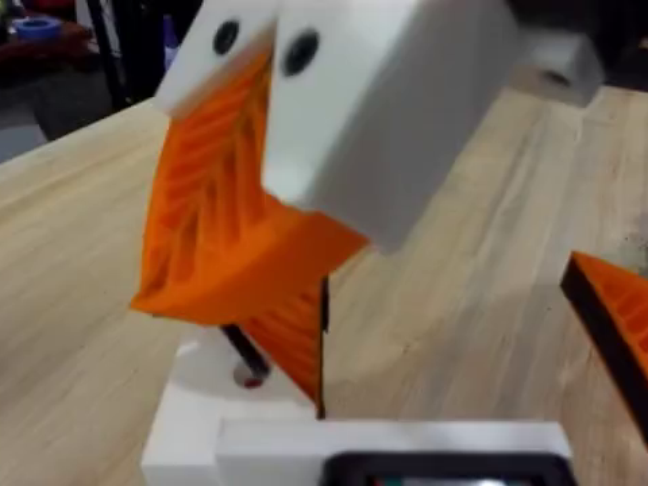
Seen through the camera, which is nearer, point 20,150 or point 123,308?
point 123,308

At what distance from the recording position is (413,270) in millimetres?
450

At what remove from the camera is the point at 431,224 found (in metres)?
0.511

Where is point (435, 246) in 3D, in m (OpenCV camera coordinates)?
(0.109, 0.003, 0.480)

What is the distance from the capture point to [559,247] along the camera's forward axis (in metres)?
0.483

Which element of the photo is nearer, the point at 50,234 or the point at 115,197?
the point at 50,234

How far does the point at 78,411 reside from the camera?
32.8 cm

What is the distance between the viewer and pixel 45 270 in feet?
1.448

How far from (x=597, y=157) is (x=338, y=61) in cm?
65.1

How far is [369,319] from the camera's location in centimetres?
40.0

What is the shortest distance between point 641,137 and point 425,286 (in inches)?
18.99

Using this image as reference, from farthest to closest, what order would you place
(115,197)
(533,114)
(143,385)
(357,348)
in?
(533,114) → (115,197) → (357,348) → (143,385)

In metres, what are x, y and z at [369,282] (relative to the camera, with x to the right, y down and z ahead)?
(0.040, 0.035, 0.435)

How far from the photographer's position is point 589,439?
12.55 inches

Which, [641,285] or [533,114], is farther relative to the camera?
[533,114]

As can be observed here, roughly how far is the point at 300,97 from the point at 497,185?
20.46 inches

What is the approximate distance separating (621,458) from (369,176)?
31.2cm

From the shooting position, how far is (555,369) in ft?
1.198

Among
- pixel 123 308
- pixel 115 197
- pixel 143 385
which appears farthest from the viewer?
pixel 115 197

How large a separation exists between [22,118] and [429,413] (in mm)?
1598

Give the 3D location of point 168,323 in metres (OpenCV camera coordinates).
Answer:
(-0.123, 0.064, 0.391)

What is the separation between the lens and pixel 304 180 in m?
0.096

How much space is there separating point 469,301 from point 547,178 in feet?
0.849
